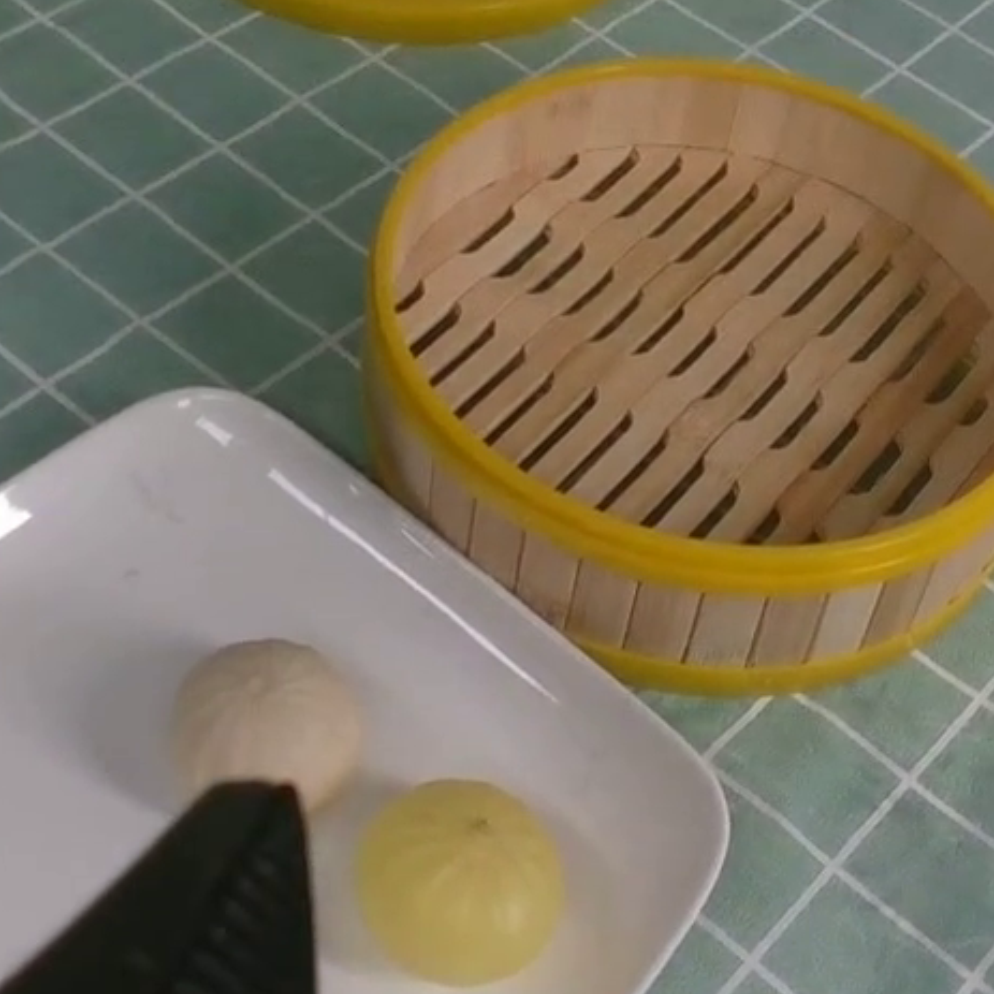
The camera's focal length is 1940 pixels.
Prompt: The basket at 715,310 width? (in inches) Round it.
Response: Roughly 9 inches.

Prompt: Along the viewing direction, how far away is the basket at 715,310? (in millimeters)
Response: Roughly 666 millimeters.

